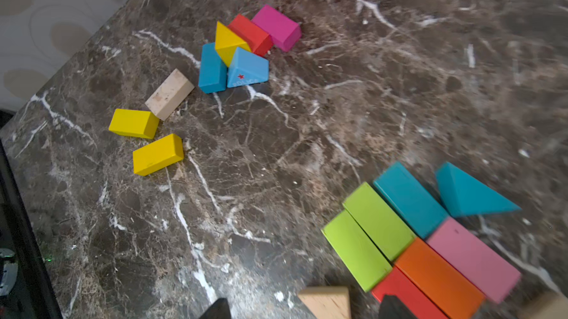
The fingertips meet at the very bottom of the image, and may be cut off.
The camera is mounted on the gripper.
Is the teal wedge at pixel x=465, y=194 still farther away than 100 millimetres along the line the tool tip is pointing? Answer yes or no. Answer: no
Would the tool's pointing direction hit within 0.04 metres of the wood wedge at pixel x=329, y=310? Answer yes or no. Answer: no
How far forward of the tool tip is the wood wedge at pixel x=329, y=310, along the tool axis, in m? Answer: approximately 0.047 metres
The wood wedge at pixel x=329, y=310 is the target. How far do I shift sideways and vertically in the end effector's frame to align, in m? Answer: 0.017 metres to the right; 0.069 metres down
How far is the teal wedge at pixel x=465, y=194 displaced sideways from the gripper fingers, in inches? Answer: 4.8 inches to the right
